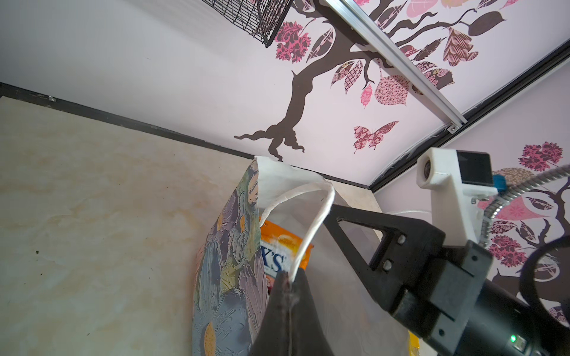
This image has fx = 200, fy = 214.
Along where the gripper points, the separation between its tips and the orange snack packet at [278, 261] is 11.7 cm.
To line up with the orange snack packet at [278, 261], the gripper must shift left.
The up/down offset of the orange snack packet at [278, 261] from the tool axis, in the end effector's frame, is 12.0 cm down.
